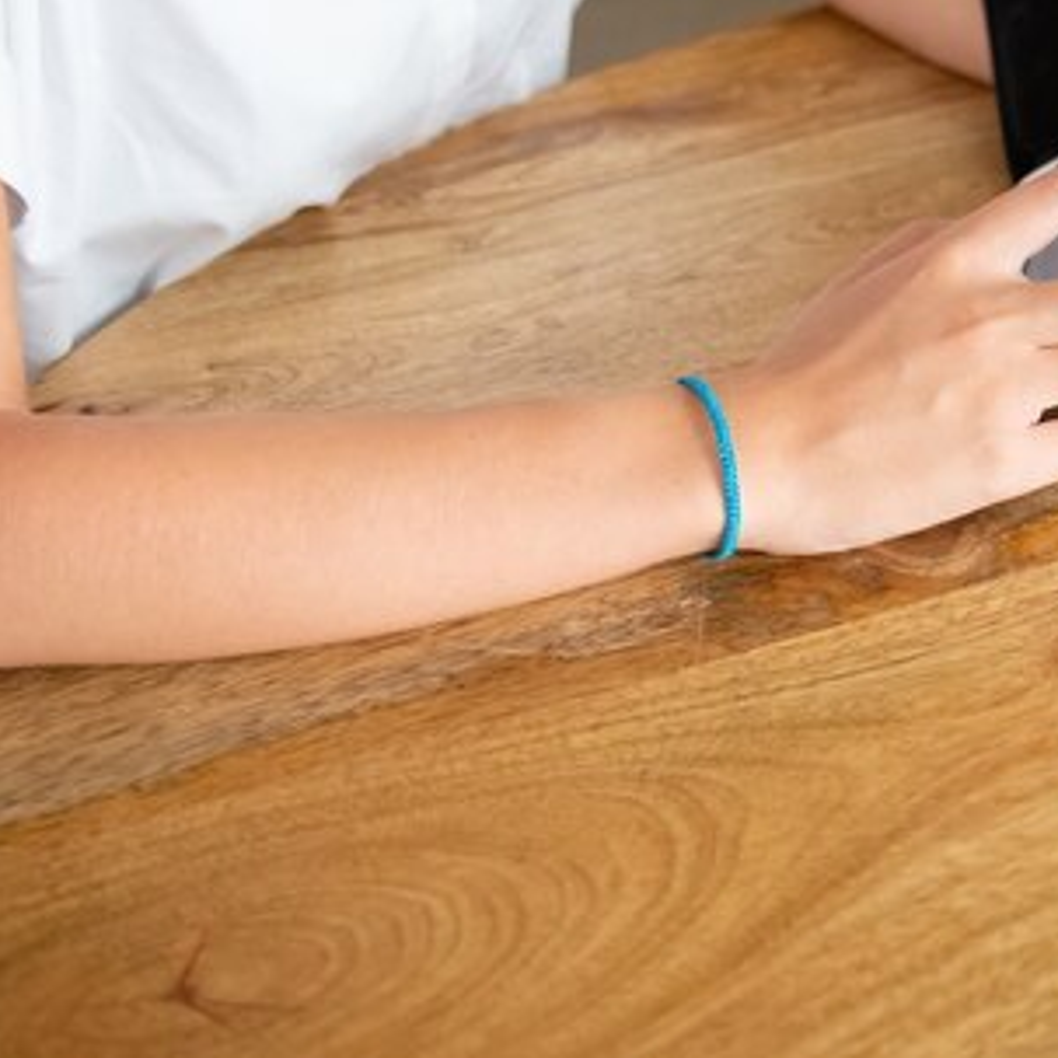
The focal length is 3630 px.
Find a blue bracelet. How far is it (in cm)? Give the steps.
Location: (724, 466)
Opposite edges: (703, 378), (731, 556)
Size in the image = sqrt((731 - 703)^2 + (556 - 378)^2) = 180 px
Actual size: about 5.1 cm
Depth = focal length * actual size / size in the image = 3630 * 5.1 / 180 = 102.8 cm
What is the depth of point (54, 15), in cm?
117.1
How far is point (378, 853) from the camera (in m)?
0.95
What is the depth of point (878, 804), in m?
0.95
